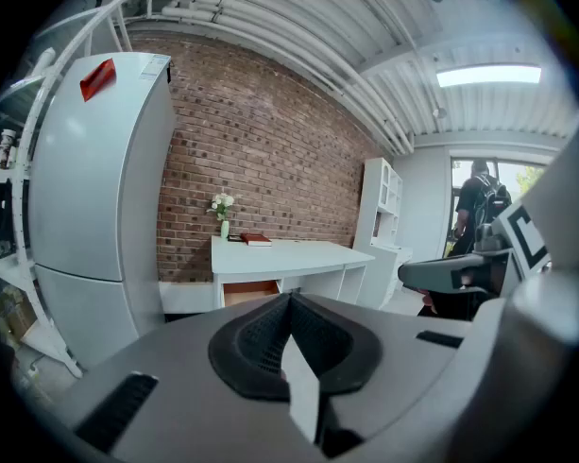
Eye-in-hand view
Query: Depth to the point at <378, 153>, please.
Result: 7.1 feet
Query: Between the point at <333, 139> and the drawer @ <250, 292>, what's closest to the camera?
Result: the drawer @ <250, 292>
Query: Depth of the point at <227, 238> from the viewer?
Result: 3.2 feet
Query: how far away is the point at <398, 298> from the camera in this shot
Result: 6.0 feet
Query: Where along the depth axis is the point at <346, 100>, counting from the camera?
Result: 4.6 feet
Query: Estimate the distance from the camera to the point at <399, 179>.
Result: 7.1 feet
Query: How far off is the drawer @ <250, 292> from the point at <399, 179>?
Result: 9.7 feet
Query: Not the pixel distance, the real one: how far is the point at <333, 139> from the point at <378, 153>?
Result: 4.3 feet
